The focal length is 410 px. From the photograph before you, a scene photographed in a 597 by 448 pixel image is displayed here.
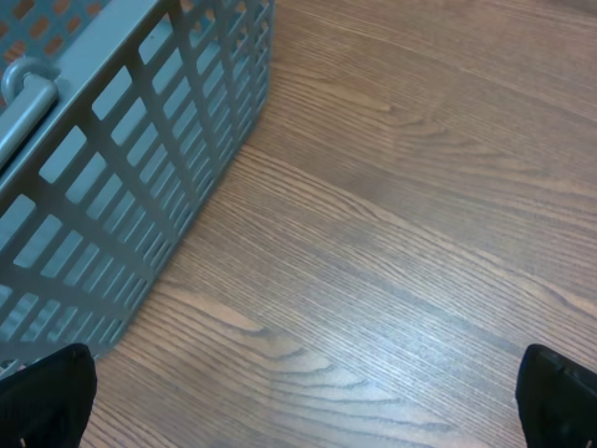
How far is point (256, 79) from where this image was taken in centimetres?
35.2

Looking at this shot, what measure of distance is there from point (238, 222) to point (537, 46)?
0.427 metres

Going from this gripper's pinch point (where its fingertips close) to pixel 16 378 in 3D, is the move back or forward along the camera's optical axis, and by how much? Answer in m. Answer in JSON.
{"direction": "back", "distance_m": 0.020}

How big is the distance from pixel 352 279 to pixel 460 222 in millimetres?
128

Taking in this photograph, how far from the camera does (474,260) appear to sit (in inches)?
15.65

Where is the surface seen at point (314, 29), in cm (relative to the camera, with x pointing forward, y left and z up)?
(50.2, -1.9, 24.3)

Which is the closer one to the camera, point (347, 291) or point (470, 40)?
point (347, 291)

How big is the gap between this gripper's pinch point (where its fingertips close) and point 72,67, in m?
0.138

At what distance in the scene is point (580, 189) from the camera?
42.5 cm

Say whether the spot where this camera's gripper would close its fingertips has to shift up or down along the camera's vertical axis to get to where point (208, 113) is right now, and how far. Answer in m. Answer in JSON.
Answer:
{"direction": "up", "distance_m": 0.112}

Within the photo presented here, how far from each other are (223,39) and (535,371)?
24.3cm

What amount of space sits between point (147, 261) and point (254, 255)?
0.352 feet

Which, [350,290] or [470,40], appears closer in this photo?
[350,290]

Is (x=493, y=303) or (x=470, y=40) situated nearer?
(x=493, y=303)

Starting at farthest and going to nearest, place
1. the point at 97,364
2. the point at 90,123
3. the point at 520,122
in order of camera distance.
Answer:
1. the point at 520,122
2. the point at 97,364
3. the point at 90,123

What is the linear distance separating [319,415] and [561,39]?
526mm

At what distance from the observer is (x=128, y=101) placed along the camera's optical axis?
0.642 feet

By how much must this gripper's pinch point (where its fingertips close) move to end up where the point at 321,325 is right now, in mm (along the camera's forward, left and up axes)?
(280, -22, -60)

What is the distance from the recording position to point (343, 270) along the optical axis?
39.3 cm

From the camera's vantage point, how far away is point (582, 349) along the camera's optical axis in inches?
14.48

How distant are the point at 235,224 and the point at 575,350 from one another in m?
0.342

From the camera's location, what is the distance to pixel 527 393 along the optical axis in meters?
0.084

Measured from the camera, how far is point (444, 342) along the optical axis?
1.213 ft

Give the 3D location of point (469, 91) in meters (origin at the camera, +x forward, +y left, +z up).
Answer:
(0.470, -0.200, 0.155)

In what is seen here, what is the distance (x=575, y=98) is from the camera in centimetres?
46.7

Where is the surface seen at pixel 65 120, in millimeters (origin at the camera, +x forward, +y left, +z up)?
(149, 86, 38)

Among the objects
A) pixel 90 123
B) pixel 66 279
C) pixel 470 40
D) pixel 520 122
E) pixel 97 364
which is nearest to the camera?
pixel 90 123
